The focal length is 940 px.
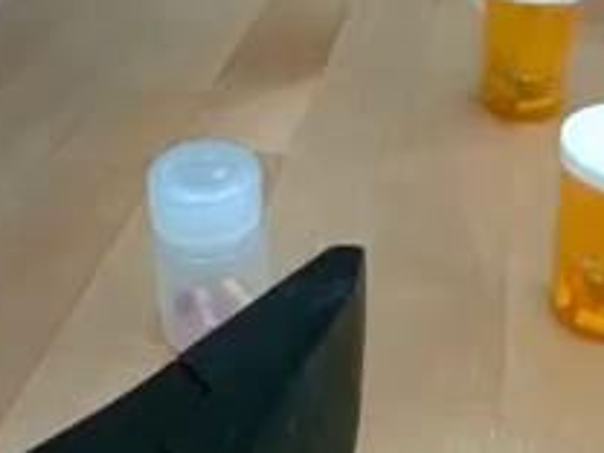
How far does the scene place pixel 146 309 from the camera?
12.81 inches

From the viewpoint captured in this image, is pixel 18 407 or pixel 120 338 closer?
pixel 18 407

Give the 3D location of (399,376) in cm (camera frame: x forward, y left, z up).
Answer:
(29.6, -3.1, -4.6)

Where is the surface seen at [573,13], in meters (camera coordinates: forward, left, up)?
(0.387, -0.117, 0.092)

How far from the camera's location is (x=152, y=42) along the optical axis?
489 millimetres

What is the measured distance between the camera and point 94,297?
0.330m

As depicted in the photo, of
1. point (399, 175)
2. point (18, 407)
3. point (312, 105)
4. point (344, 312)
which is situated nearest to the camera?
point (344, 312)

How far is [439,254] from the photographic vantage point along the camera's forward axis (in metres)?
0.344

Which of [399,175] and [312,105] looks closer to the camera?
[399,175]

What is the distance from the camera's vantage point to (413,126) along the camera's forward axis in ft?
1.370

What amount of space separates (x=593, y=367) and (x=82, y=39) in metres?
0.318

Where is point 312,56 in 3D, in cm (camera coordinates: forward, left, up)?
(47.6, -0.6, 8.7)

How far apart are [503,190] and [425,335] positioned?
0.092 m

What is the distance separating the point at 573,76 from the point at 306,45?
0.453 feet

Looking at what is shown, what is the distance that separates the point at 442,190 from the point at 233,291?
12.0 cm

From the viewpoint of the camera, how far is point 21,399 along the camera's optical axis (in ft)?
0.969

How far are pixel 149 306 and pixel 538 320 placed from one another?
5.10 inches

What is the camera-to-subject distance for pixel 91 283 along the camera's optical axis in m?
0.336

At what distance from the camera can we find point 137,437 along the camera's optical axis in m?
0.068

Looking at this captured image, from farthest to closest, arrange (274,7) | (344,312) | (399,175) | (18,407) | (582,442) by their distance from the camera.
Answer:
(274,7) → (399,175) → (18,407) → (582,442) → (344,312)

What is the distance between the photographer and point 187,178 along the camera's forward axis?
0.275 metres

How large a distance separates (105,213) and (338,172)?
0.092 meters
